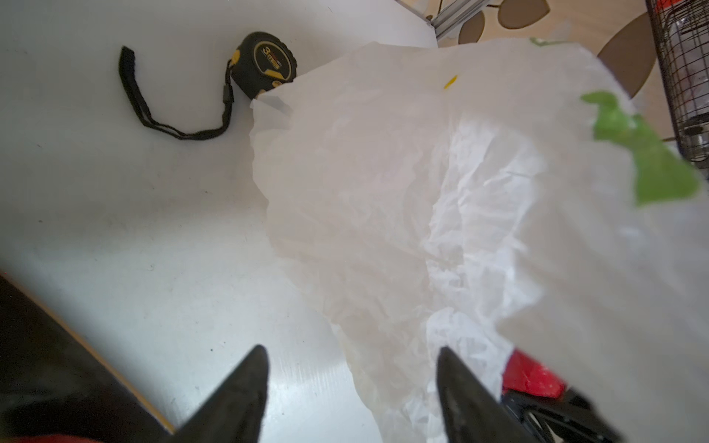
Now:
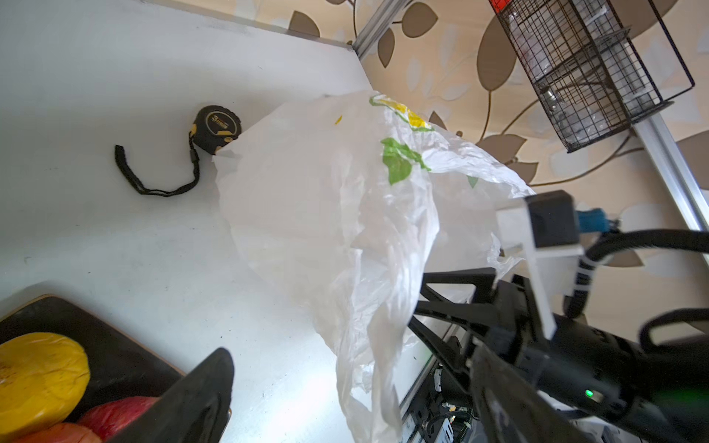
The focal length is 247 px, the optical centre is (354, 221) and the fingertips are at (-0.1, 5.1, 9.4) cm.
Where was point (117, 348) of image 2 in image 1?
[49, 349]
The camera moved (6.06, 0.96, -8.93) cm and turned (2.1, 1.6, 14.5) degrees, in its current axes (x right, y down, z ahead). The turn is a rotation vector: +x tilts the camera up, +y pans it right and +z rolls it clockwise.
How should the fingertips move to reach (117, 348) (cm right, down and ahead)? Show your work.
Match in image 1: (49, 349)
Lens distortion: small
Without the rotation = (49, 349) rotated by (-2.1, -1.6, -14.5) degrees = (69, 444)
Disparity in y = 444 - 348 = 96 px
Pixels from centre = 444 - 221 = 223 px
Depth = (focal length · move down - pixels from centre · move ahead) / disparity = (247 · 0.96 - 223 · (-8.93)) / 96 = (237.12 - (-1991.39)) / 96 = 2228.51 / 96 = 23.2 cm
Right of the camera ≈ -22.3 cm
Down from the camera ≈ 11.2 cm
From the fingertips = (right, down, depth) - fingertips = (-22.3, 11.2, 23.2) - (-0.1, 5.1, 9.4) = (-22.2, 6.1, 13.8) cm
Between the fingers? no
